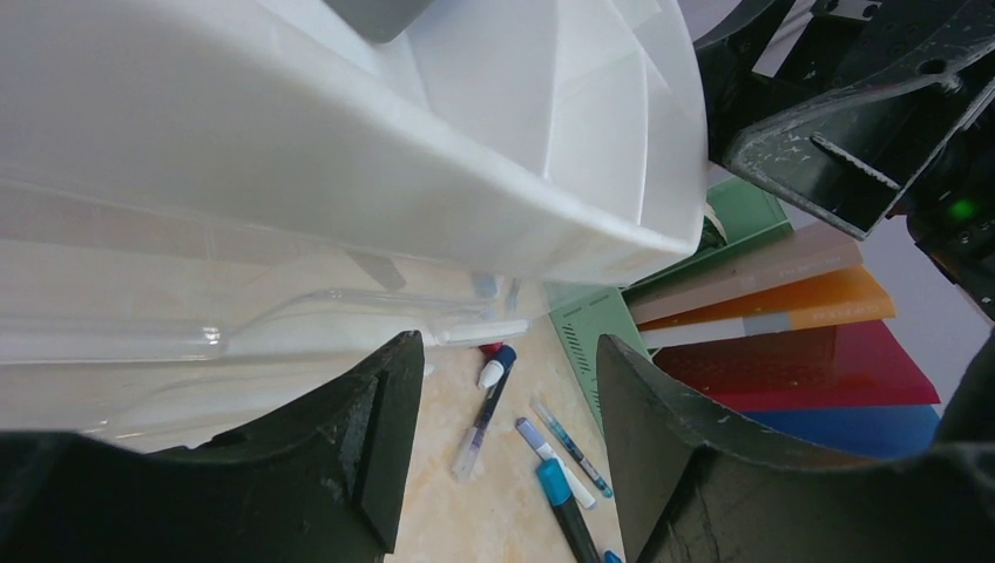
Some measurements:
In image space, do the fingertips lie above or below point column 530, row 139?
In the camera image, the fingertips are below point column 530, row 139.

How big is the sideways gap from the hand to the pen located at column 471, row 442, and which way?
For the pen located at column 471, row 442: 27 mm to the left.

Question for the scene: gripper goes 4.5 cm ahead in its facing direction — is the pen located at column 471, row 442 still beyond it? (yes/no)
Yes

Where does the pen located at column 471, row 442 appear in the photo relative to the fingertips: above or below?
The pen located at column 471, row 442 appears below the fingertips in the photo.

